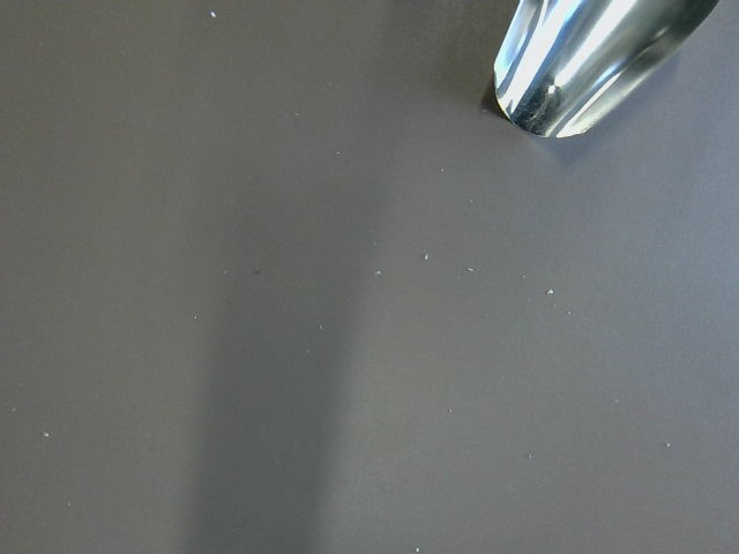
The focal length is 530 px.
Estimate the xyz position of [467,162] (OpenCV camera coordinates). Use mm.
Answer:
(61, -72, 341)

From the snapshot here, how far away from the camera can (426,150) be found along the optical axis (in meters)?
0.34

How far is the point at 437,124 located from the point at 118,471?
1.033 feet

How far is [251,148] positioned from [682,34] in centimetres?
26.7

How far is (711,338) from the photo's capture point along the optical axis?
339mm

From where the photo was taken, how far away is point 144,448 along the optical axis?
0.36 metres

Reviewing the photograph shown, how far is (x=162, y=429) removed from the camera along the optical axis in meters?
0.36

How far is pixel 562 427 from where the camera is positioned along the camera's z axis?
346 millimetres

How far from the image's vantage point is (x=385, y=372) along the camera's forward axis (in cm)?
35.0

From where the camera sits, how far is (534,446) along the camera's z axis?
34.8cm

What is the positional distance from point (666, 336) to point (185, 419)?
31.9 centimetres

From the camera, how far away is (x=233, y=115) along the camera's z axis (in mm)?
346

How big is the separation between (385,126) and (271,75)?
8.0 centimetres

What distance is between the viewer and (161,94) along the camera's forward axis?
0.35 meters

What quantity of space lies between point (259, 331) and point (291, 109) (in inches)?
5.78

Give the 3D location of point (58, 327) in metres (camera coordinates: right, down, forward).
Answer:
(-0.211, 0.035, 0.360)

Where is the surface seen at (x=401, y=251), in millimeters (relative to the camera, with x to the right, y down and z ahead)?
(20, -16, 346)

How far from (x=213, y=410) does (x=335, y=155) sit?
18.8cm
